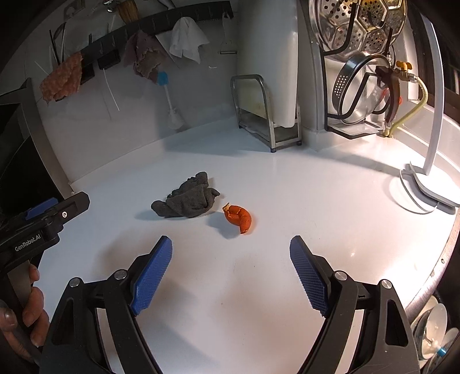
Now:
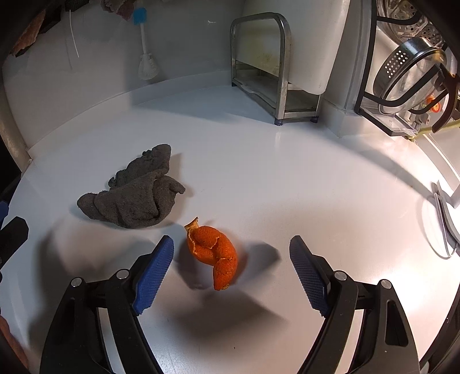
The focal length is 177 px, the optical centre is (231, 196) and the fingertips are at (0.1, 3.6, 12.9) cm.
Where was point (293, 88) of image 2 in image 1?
[276, 126]
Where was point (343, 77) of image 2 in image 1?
[312, 107]
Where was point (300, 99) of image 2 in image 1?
[285, 131]
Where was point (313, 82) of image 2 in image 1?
[286, 120]
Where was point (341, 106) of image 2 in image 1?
[314, 128]
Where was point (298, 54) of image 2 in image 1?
[275, 103]
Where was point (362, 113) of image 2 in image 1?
[330, 129]
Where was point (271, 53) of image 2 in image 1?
[260, 102]
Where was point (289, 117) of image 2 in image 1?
[280, 145]
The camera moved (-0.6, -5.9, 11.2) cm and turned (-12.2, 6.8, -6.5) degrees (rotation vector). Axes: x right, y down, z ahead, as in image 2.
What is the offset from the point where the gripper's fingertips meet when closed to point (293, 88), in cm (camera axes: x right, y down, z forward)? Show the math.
In image 1: (276, 126)
Lens distortion: too large to triangulate
Depth ≈ 19.0 cm
Right of the camera ≈ 8.1 cm
Down from the camera ≈ -14.1 cm
From the fingertips = (right, down, depth) - fingertips = (8.1, -14.1, 19.0) - (0.1, 3.6, 12.9) = (8.0, -17.7, 6.1) cm
Is that point where the fingertips would close? no
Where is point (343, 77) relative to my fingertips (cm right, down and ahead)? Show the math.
In image 1: (312, 107)
Lens distortion: too large to triangulate
Depth ≈ 17.0 cm
Right of the camera ≈ 16.0 cm
Down from the camera ≈ -16.9 cm
From the fingertips = (right, down, depth) - fingertips = (16.0, -16.9, 17.0) - (0.1, 3.6, 12.9) = (15.9, -20.5, 4.1) cm
Is that point where the fingertips would close? no
